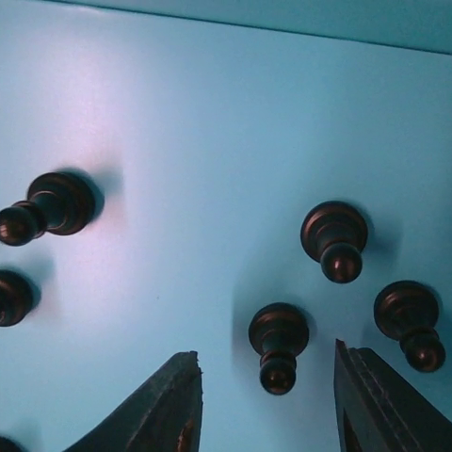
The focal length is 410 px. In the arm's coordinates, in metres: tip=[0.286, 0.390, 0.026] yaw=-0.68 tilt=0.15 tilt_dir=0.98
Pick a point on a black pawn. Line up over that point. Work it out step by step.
Black pawn: pixel (1, 294)
Spot straight below the gripper: (276, 373)
Gap right in the picture: about -0.072 m
Gap up in the picture: about 0.015 m
Picture right, in the arm's axes = (cos(yaw), sin(yaw)) = (cos(-0.68), sin(-0.68)) = (0.778, -0.629)
Picture up, in the arm's axes = (-sin(yaw), cos(yaw)) = (0.629, 0.778)
Move = gap right * picture right + gap up * picture up = -0.072 * (0.778, -0.629) + 0.015 * (0.629, 0.778) = (-0.047, 0.057) m
New position = tip + move = (0.286, 0.390) + (-0.047, 0.057) = (0.239, 0.447) m
Distance to move = sqrt((-0.047)^2 + 0.057^2) = 0.074 m
Lined up already (within 0.02 m)? 0.074 >= 0.02, so no
